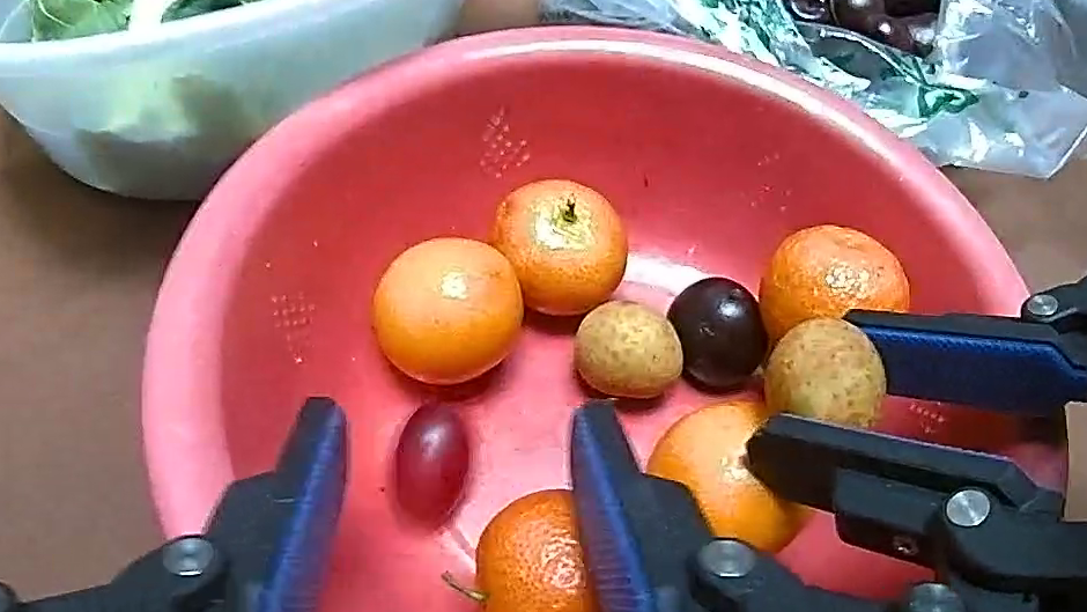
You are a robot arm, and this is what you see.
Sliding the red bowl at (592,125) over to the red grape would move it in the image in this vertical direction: down.
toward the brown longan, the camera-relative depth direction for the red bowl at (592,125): closer
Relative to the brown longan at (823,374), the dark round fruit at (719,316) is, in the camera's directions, 0.3in left, 0.3in up and 2.0in forward.
